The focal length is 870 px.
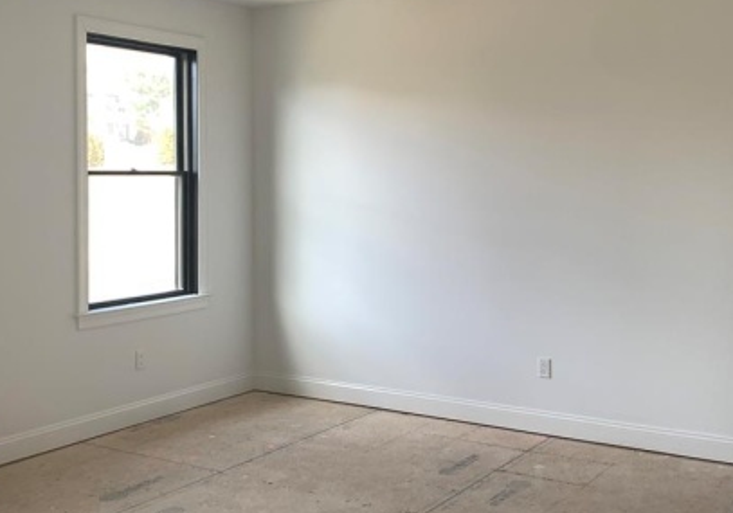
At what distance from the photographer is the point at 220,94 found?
19.4ft

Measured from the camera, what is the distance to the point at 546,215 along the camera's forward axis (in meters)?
5.05

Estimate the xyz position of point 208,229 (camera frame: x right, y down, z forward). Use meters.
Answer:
(-1.07, -0.18, 5.89)

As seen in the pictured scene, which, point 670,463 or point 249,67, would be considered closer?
point 670,463

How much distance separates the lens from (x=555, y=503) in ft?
13.3

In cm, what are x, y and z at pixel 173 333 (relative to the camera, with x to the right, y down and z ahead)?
(-124, 50, 568)

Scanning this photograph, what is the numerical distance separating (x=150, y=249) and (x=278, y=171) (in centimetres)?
107

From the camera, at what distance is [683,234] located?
4.65 meters

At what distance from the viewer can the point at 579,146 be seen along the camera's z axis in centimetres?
492

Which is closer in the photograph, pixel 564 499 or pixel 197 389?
pixel 564 499

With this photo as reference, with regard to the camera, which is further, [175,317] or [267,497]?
[175,317]

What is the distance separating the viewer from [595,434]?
4982mm

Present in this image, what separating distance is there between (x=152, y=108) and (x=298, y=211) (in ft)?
3.98

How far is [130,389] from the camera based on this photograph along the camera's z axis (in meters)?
5.40

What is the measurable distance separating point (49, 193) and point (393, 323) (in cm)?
225

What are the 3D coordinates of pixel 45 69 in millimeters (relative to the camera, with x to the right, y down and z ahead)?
(-1762, -1030, 4758)

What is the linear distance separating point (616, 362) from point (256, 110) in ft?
9.89

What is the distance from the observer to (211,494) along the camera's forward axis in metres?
4.21

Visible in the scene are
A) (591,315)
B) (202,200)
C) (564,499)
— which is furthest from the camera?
(202,200)

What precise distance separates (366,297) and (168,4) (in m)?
2.28

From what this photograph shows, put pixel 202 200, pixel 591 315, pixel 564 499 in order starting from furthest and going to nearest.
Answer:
1. pixel 202 200
2. pixel 591 315
3. pixel 564 499

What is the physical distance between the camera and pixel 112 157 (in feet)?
17.3

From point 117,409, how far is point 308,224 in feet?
5.71
